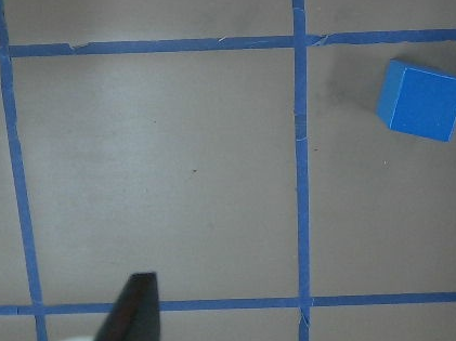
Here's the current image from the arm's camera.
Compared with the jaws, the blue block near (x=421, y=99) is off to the right.
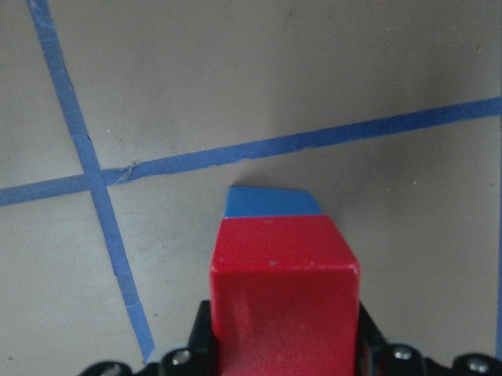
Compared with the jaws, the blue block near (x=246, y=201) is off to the left.
